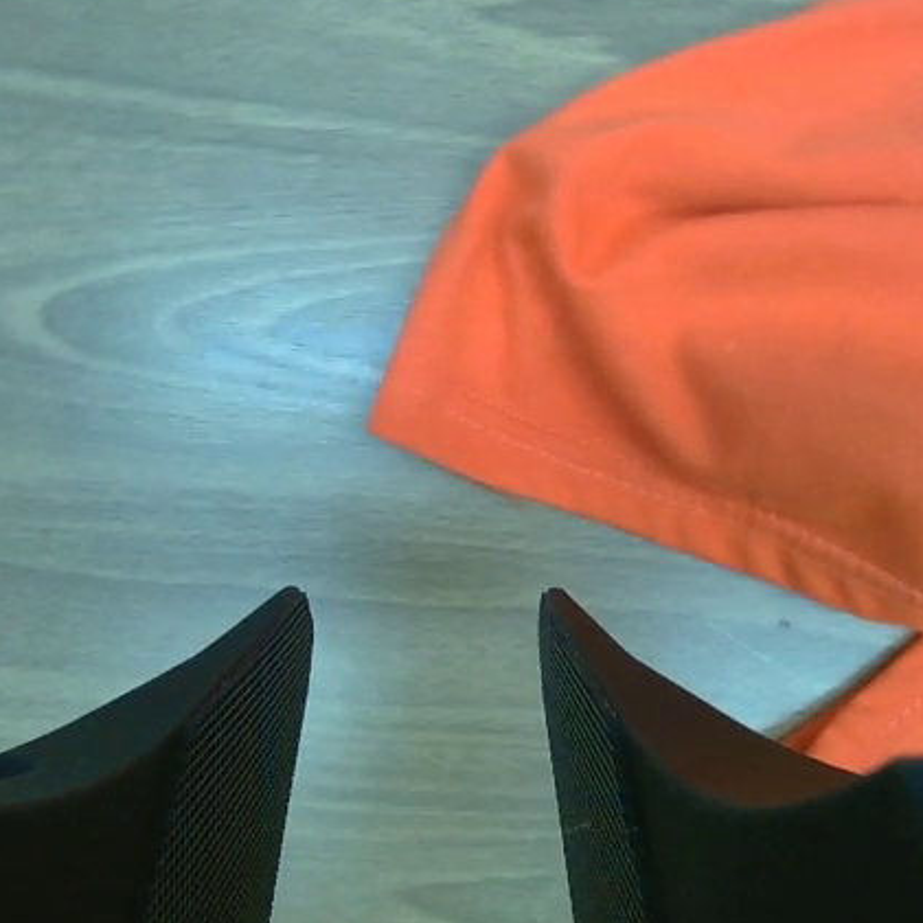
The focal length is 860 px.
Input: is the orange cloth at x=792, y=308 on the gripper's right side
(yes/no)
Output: yes
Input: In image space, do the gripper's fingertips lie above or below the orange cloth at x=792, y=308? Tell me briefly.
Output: In the photo, the gripper's fingertips are below the orange cloth at x=792, y=308.
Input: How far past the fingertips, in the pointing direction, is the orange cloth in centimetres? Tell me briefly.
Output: Close to 6.2cm.
